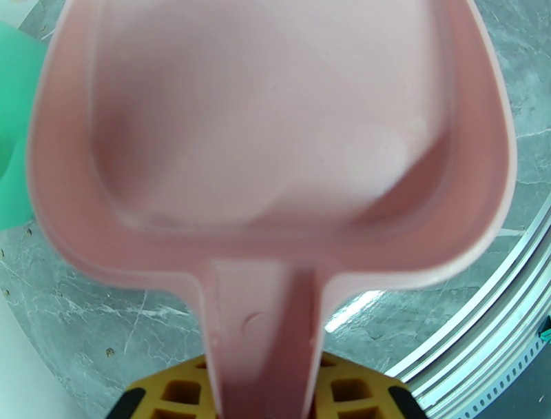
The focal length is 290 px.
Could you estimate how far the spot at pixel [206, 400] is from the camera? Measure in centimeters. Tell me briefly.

About 6.0 centimetres from the camera.

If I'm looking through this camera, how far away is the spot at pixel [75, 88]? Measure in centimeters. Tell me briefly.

The spot at pixel [75, 88] sits about 7.5 centimetres away.

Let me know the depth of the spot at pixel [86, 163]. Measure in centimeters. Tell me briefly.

Roughly 8.2 centimetres.

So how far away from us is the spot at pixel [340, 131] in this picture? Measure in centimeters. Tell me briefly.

Close to 8.3 centimetres.

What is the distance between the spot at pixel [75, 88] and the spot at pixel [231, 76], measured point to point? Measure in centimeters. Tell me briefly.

The distance is about 5.6 centimetres.

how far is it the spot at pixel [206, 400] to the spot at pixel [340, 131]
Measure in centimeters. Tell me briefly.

It's about 8.3 centimetres.

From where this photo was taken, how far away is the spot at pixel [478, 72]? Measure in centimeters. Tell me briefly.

6.2 centimetres or so.

